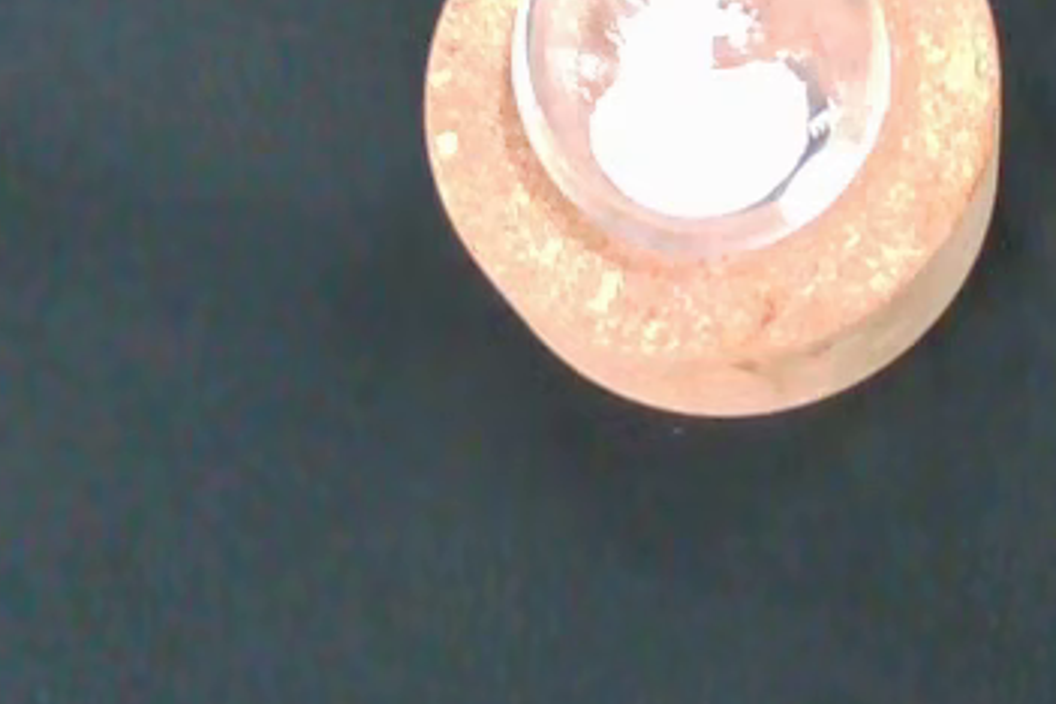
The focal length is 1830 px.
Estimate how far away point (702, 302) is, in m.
0.241
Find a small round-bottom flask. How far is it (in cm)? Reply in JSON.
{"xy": [699, 55], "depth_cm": 22.0}
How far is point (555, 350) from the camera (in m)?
0.268
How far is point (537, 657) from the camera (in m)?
0.263
